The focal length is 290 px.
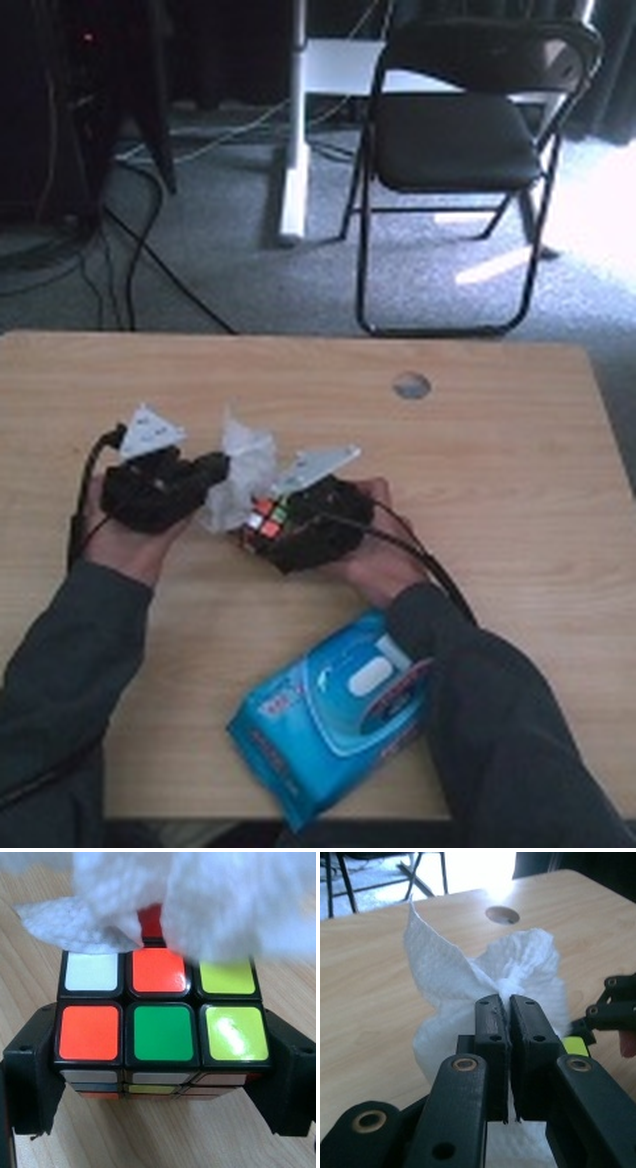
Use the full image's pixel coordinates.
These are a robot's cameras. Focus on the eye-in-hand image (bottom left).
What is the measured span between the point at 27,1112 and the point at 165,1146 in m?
0.081

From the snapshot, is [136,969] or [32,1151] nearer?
[136,969]

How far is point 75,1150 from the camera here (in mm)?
120

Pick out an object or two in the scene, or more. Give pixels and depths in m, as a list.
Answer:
- cube [162, 1027]: 0.067 m

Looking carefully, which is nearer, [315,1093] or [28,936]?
[315,1093]

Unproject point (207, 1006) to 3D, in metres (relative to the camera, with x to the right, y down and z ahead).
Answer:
(0.012, -0.001, 0.071)

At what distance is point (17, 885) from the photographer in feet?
0.621

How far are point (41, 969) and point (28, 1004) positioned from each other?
0.023 meters

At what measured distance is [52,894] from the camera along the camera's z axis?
0.623 feet

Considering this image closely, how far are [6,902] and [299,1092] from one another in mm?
197

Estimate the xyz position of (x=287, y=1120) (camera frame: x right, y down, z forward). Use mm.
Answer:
(30, 26, 70)

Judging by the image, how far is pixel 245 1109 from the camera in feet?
0.464

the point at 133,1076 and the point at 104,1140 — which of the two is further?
the point at 104,1140

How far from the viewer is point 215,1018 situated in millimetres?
70

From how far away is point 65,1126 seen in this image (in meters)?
0.123

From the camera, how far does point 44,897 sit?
0.616ft

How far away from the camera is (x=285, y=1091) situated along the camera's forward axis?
67 millimetres
